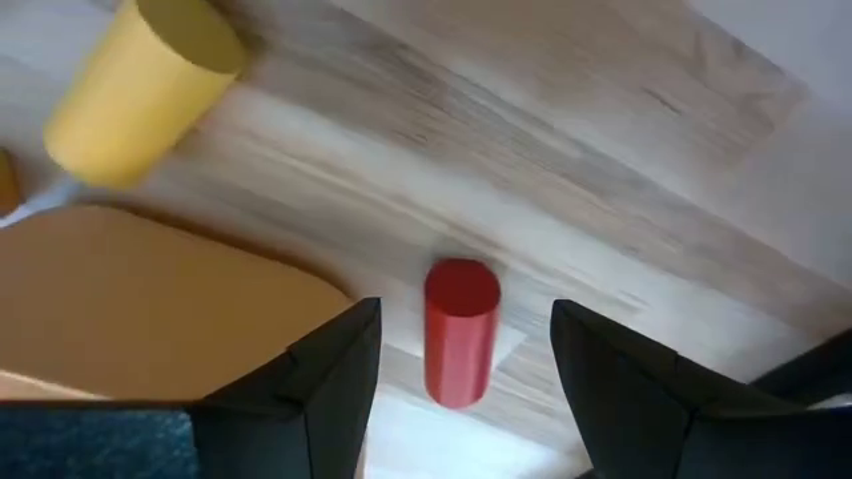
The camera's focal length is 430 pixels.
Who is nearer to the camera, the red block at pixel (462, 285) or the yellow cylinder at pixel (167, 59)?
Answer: yellow cylinder
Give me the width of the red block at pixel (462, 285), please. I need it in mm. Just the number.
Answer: 29
